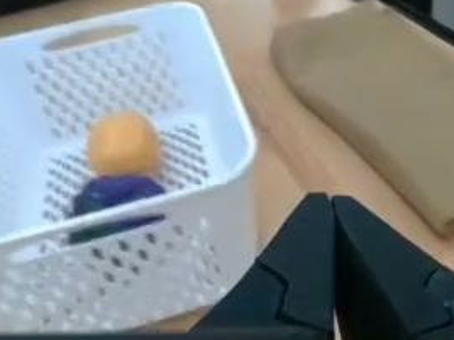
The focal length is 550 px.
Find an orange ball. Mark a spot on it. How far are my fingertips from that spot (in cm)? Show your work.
Where the fingertips would meet: pixel (336, 224), depth ≈ 11.0 cm
Orange ball: pixel (124, 141), depth ≈ 33.6 cm
Forward = object depth - fingertip depth = 33.6 - 11.0 = 22.6 cm
Right of the fingertips ≈ -10.9 cm
Down from the fingertips ≈ -1.2 cm
Distance = √(forward² + right² + down²) = √(22.6² + (-10.9)² + (-1.2)²) = 25.1 cm
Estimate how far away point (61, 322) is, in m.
0.250
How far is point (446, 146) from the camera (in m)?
0.347
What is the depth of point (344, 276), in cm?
8.7
